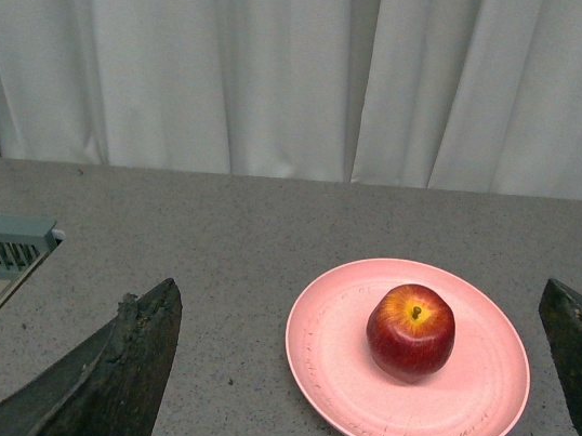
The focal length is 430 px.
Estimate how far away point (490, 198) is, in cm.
70.5
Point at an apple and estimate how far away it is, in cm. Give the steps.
Location: (412, 332)
Opposite edges: (384, 369), (439, 297)
Apparent size = sqrt((439 - 384)^2 + (369 - 297)^2) = 91 px
Physical size ≈ 8.1 cm
Distance = focal length * physical size / apparent size = 430 * 8.1 / 91 = 38.3 cm
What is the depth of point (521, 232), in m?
0.629
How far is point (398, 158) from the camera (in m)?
0.702
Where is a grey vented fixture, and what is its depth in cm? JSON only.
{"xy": [9, 247], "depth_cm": 58.4}
